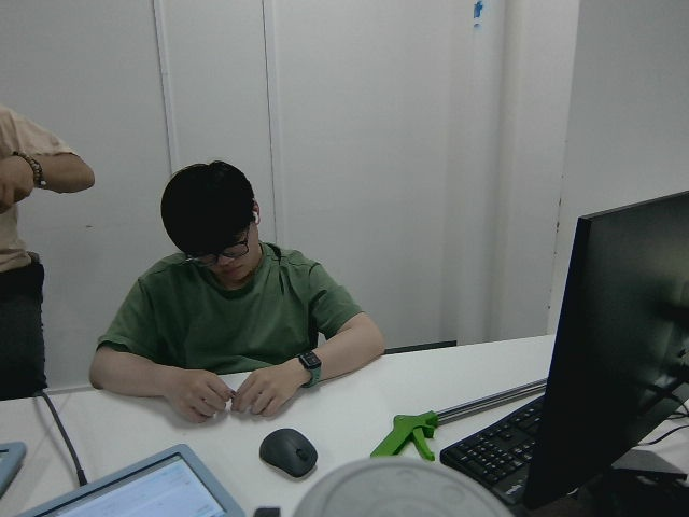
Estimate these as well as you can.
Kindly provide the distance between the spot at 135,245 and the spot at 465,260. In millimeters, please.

1426 mm

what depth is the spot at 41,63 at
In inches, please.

74 in

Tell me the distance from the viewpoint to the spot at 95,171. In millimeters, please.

2022 mm

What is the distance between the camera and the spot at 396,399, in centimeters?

97 cm

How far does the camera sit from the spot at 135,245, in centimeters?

213 cm

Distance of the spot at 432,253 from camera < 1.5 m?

no

